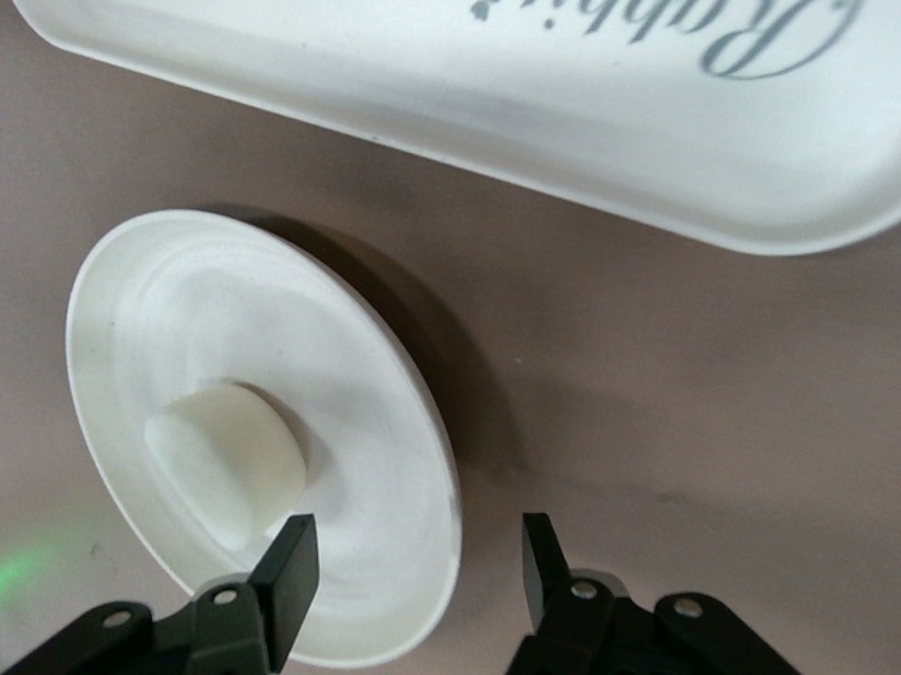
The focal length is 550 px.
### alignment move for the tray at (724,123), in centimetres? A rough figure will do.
8 cm right, then 12 cm up.

